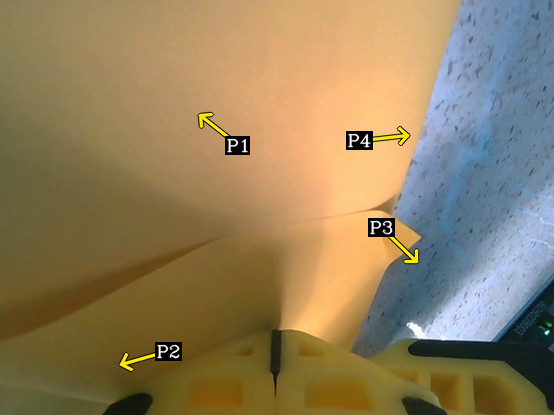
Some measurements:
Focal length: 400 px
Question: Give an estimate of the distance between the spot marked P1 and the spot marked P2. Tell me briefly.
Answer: roughly 43 mm

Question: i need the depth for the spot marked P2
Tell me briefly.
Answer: Roughly 66 mm from the viewpoint.

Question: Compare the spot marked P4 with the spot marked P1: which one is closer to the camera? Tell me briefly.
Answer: That's the spot marked P1.

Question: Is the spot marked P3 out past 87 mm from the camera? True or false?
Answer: True

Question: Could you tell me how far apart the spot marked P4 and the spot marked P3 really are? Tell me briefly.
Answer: Approximately 54 mm.

